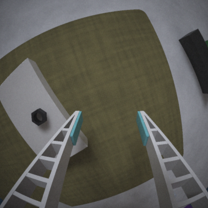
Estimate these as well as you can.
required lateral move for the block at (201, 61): right
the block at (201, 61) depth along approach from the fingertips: 5 cm
